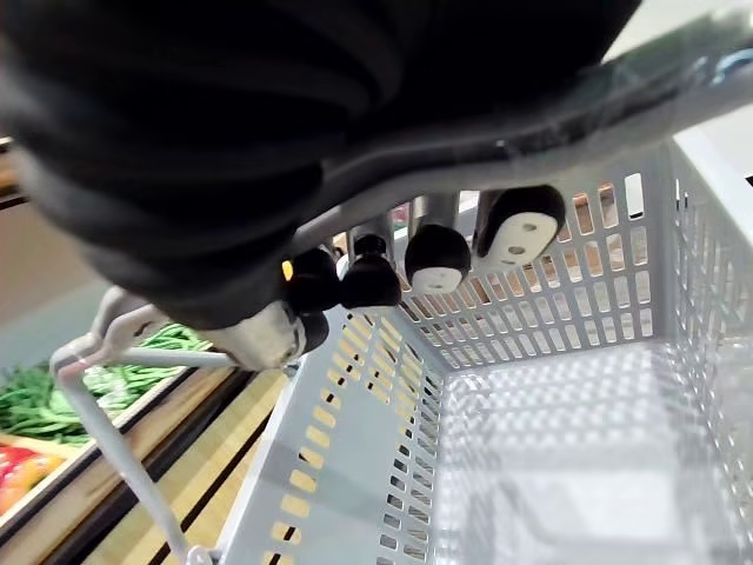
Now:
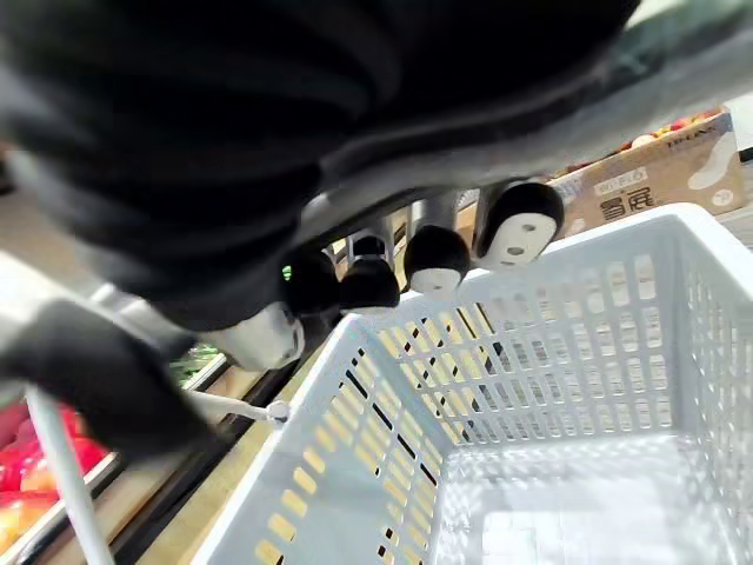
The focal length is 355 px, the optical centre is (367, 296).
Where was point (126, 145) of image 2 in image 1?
on the gripper
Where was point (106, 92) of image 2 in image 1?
on the gripper
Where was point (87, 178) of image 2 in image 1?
on the gripper
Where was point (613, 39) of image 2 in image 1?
on the gripper
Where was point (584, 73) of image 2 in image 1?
on the gripper
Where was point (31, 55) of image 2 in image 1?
on the gripper
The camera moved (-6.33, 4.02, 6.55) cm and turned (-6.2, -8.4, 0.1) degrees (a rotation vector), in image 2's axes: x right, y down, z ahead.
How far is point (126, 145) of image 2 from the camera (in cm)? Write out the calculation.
Same point in image 1: it moves with the camera, so can't triangulate
Depth ≈ 4.5 cm
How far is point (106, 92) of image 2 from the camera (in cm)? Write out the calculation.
Same point in image 1: it moves with the camera, so can't triangulate
Depth ≈ 4.0 cm
